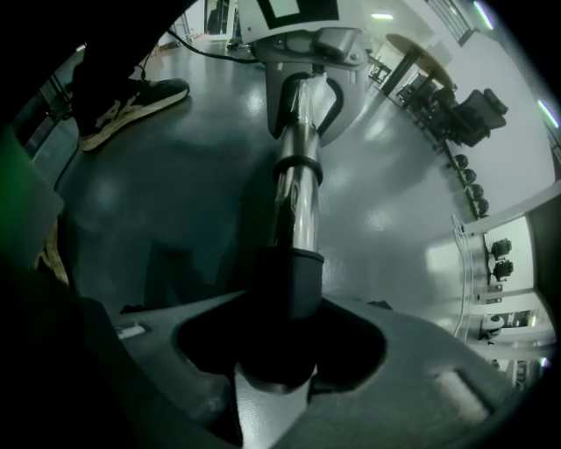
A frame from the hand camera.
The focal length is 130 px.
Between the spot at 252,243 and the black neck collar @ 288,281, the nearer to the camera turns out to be the black neck collar @ 288,281.
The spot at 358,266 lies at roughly 17 cm from the camera.
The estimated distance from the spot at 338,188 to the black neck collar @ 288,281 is 18 cm.
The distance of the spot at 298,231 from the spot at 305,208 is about 2 cm.
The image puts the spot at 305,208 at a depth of 9 cm.
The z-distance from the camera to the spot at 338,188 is 20 cm.
